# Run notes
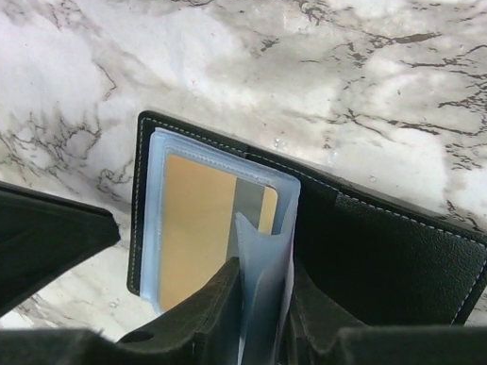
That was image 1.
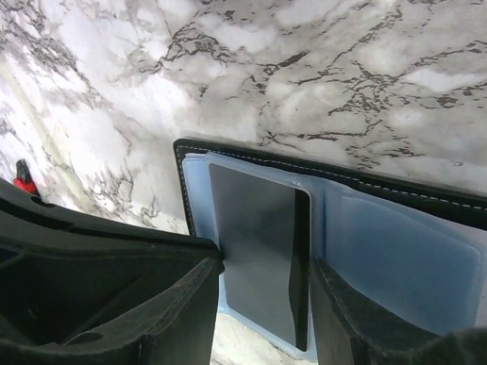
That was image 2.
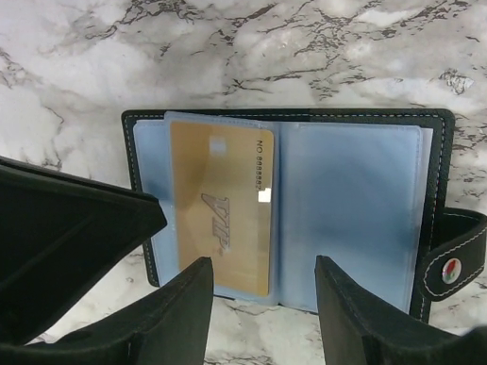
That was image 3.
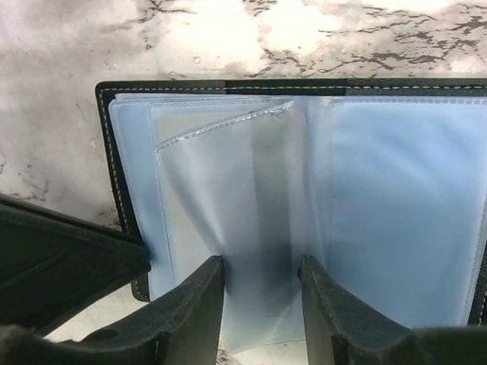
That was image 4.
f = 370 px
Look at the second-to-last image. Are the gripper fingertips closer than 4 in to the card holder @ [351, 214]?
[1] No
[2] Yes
[2] Yes
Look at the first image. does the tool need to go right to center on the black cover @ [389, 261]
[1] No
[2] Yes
[2] Yes
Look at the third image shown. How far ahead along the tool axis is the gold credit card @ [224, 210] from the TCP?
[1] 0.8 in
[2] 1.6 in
[2] 1.6 in
